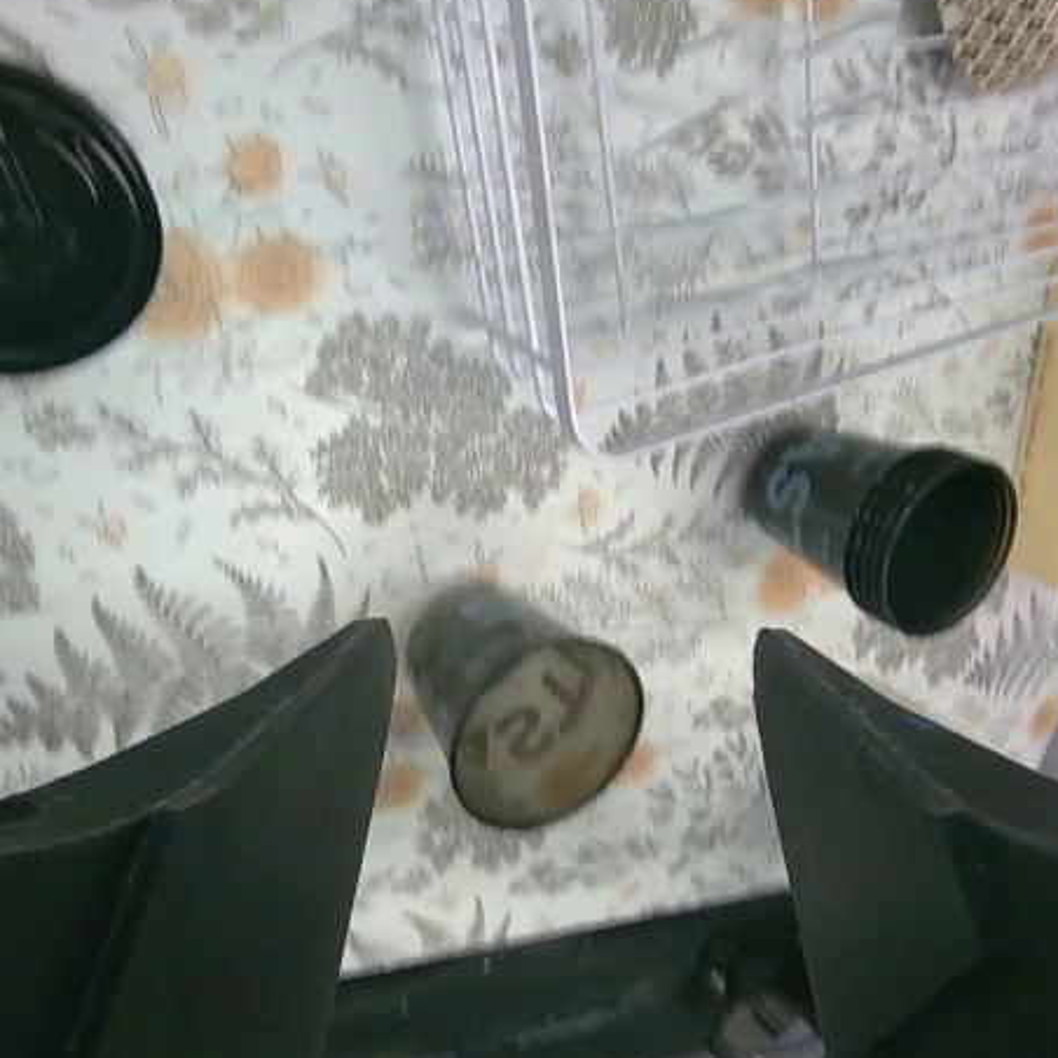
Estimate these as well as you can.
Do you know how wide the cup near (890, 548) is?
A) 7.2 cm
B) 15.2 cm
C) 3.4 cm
A) 7.2 cm
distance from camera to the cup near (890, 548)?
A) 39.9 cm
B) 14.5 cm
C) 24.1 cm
A) 39.9 cm
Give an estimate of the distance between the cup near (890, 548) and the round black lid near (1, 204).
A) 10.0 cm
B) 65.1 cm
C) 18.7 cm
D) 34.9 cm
D) 34.9 cm
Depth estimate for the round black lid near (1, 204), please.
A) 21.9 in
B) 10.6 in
B) 10.6 in
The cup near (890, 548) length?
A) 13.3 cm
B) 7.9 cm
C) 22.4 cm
A) 13.3 cm
